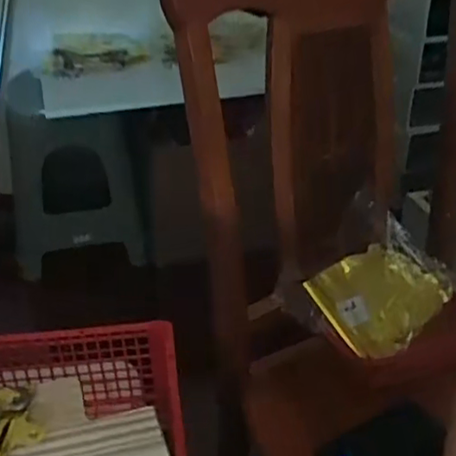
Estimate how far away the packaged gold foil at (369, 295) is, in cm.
92.2
